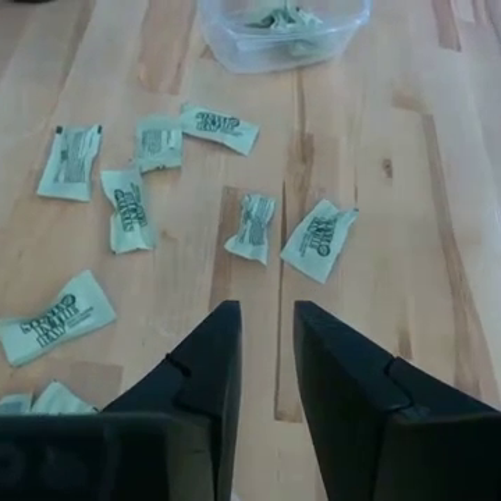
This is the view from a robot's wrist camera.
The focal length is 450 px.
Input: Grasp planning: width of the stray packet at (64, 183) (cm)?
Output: 3 cm.
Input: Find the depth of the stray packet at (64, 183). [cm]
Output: 30 cm.
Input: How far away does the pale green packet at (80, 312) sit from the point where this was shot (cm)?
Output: 26 cm.
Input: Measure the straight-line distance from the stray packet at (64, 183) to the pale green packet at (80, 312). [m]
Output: 0.09 m.
